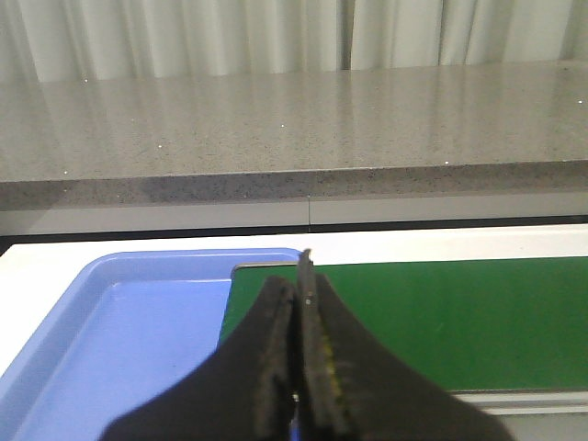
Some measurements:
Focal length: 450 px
1. Depth reading at the blue tray at (83, 340)? Answer in a sentence.
In camera coordinates, the blue tray at (83, 340) has a depth of 45.0 cm.
2. Need the closer of the spot at pixel (96, 138) and the spot at pixel (319, 152) to the camera. Answer in a sentence.
Looking at the spot at pixel (96, 138) and the spot at pixel (319, 152), what sits nearer the lens is the spot at pixel (319, 152).
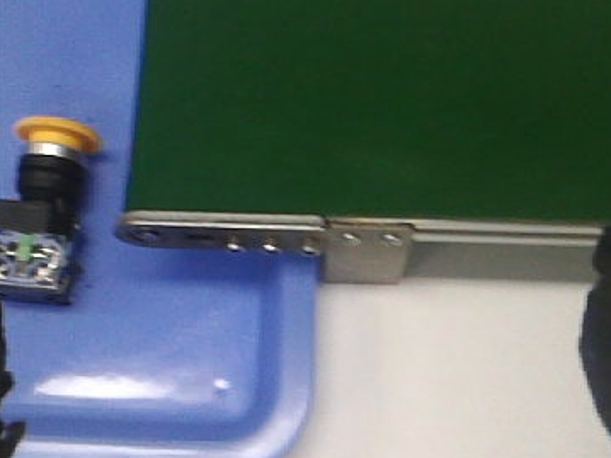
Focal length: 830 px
3. Depth reading at the spot at pixel (28, 402)? Answer in a sentence.
In camera coordinates, the spot at pixel (28, 402) has a depth of 35.6 cm.
